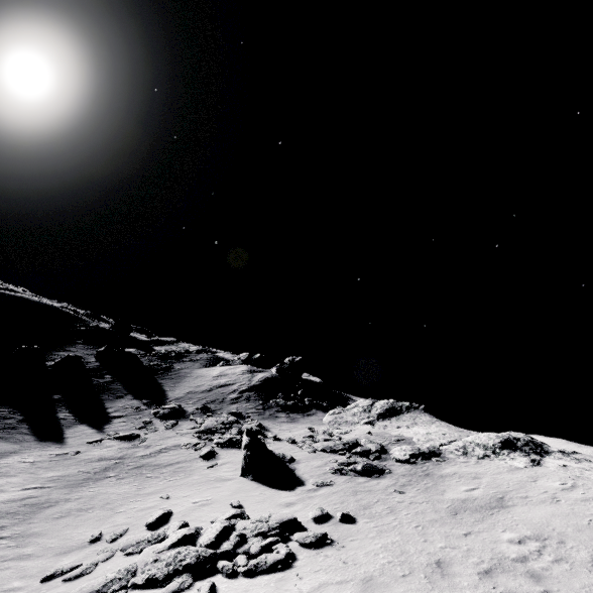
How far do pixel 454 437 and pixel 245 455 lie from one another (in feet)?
48.3

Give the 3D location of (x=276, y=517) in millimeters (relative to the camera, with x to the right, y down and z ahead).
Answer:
(-744, 8423, 11729)

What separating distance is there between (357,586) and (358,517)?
4227 mm

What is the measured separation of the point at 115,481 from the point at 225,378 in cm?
2066

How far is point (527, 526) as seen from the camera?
10.7 metres

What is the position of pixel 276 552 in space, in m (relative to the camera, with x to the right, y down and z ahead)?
(-0.61, 7.97, 9.59)

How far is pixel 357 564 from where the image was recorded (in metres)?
8.82

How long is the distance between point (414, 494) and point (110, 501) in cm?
1451

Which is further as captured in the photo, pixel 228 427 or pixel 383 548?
pixel 228 427

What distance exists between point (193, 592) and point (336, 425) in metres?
21.2

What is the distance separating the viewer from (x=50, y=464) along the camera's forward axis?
19712mm

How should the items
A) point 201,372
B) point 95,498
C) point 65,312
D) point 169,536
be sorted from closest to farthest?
point 169,536 → point 95,498 → point 201,372 → point 65,312

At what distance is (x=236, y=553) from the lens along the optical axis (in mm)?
9977

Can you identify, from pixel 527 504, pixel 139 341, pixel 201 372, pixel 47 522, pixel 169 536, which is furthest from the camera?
pixel 139 341

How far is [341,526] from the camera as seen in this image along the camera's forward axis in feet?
36.9

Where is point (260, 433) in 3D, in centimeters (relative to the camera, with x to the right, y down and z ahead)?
(-287, 1117, 2522)

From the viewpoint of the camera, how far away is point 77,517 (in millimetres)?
13770

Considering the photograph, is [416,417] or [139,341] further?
[139,341]

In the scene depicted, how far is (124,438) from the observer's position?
946 inches

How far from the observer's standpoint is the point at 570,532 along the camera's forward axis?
1017cm

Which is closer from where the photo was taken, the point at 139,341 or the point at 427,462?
the point at 427,462

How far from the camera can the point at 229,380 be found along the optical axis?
124 ft

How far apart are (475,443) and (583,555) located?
11669 mm
